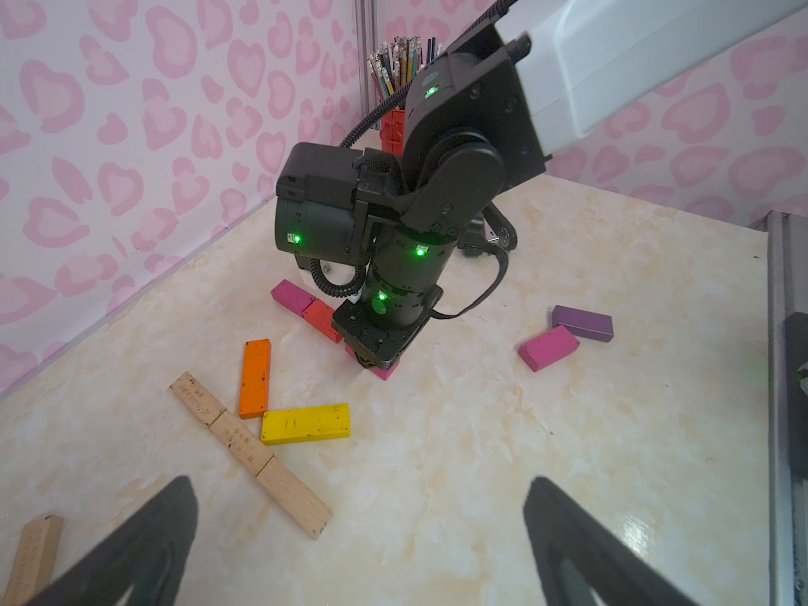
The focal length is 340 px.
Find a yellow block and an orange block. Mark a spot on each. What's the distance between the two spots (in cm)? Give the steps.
Yellow block: at (324, 421), depth: about 34.8 cm
Orange block: at (254, 394), depth: about 37.5 cm
Gap in the image plane: about 8.3 cm
Depth gap = 37.5 - 34.8 = 2.7 cm
Straight-line distance = sqrt(gap in the image plane^2 + depth gap^2) = sqrt(8.3^2 + 2.7^2) = 8.7 cm
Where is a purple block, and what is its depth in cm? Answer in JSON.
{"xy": [587, 324], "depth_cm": 39.2}
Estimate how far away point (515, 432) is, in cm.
34.0
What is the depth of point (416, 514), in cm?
30.4
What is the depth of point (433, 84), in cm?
16.4
